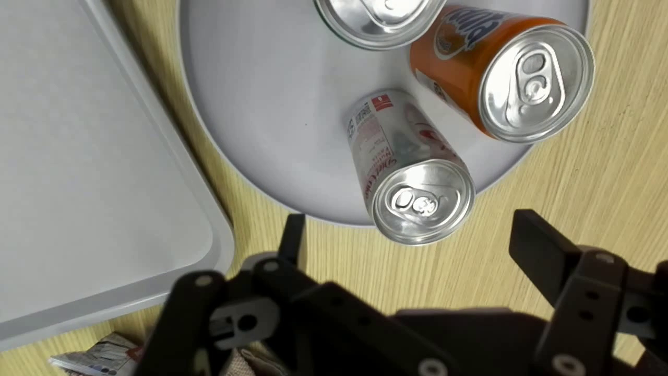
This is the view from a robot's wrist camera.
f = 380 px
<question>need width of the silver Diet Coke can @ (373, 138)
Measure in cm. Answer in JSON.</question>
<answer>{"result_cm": 5.5}</answer>
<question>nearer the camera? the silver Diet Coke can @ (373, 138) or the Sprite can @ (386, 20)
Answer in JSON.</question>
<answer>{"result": "Sprite can"}</answer>
